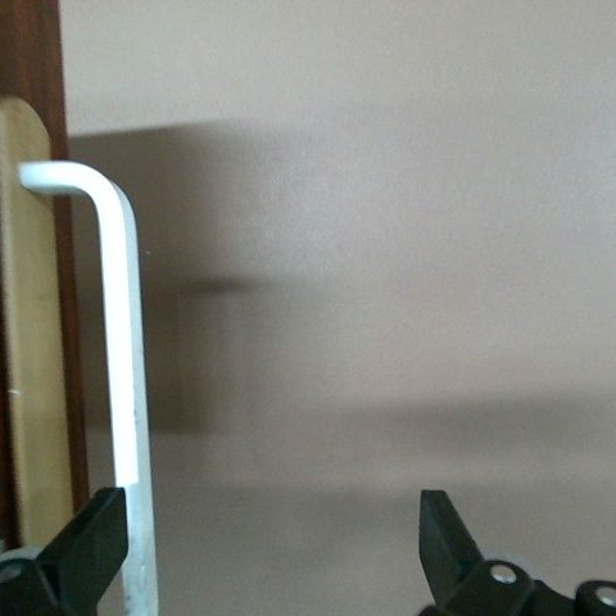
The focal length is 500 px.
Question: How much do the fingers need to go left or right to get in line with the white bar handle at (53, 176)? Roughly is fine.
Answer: 3 in to the left

